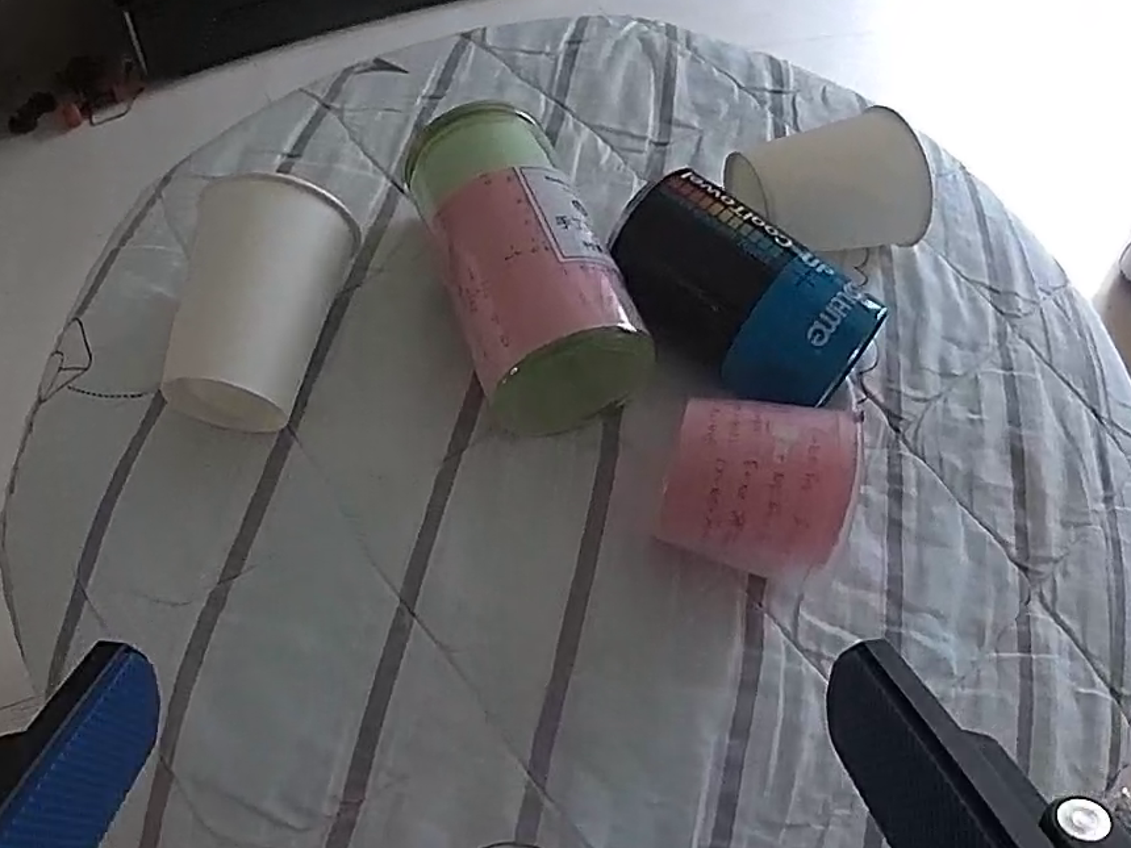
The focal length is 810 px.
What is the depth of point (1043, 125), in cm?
158.5
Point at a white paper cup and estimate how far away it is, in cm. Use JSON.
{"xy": [275, 246], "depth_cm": 30.1}
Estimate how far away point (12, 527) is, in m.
0.308
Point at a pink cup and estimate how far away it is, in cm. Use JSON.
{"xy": [756, 494], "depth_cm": 26.3}
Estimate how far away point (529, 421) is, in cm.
31.9
